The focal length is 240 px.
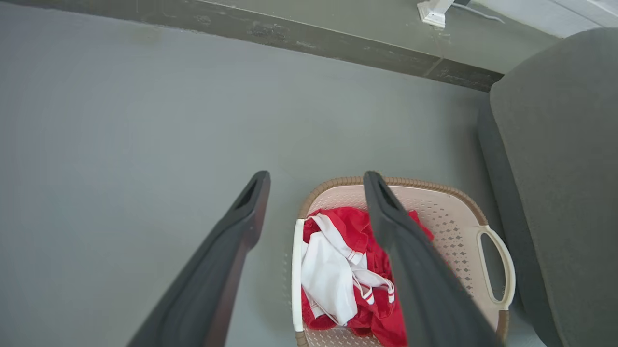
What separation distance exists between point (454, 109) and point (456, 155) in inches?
5.53

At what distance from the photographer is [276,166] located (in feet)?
1.438

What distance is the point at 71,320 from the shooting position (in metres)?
0.290

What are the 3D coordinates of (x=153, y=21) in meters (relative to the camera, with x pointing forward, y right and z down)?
(0.471, -0.317, -0.300)

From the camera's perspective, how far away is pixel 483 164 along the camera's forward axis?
1.862 ft

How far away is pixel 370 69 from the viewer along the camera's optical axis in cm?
58.6

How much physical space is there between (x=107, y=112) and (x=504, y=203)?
30.05 inches

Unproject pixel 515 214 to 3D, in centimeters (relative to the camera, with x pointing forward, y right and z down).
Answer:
(43.6, 39.7, 9.2)

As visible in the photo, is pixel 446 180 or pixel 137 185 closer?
pixel 137 185

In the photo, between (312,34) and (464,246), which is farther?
(312,34)

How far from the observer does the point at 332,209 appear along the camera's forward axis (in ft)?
1.313

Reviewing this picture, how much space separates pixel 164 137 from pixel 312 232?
30.1 centimetres

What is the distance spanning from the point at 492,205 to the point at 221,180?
584 mm

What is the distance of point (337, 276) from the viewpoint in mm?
335

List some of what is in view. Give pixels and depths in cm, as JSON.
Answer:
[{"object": "laundry basket", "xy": [449, 217], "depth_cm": 37.3}]

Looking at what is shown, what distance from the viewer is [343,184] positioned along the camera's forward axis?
0.303 meters

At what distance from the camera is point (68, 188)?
34.2 cm
